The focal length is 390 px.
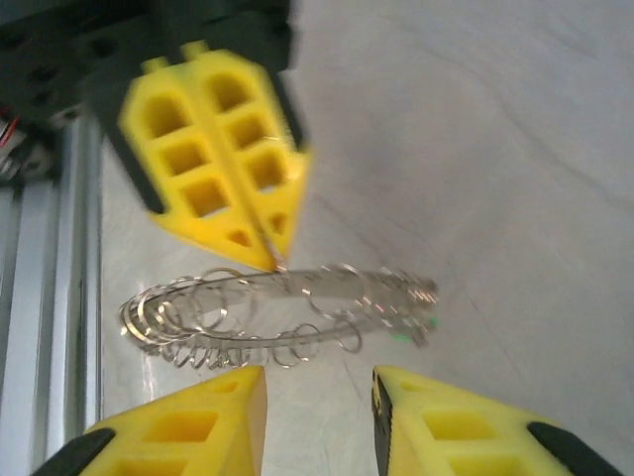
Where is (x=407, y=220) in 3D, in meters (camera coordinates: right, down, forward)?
(0.073, -0.014, 0.297)

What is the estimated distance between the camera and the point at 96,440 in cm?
6.1

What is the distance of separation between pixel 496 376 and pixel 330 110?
246 millimetres

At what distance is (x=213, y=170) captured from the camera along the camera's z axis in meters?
0.107

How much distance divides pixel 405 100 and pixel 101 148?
0.269 meters

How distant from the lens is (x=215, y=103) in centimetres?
10.8

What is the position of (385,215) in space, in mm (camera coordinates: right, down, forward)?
(56, -18, 299)

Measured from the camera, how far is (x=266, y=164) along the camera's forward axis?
0.379 ft

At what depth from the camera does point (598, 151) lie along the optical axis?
12.74 inches

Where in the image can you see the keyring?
(267,308)

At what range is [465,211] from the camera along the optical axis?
30.0 centimetres

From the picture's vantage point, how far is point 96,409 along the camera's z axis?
0.797ft

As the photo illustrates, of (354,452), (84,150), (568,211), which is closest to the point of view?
(354,452)

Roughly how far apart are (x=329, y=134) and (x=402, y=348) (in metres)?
0.185

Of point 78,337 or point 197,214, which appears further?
point 78,337

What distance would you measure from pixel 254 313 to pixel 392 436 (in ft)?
0.675

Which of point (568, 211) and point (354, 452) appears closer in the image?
point (354, 452)

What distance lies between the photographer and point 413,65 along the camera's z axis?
1.208 ft
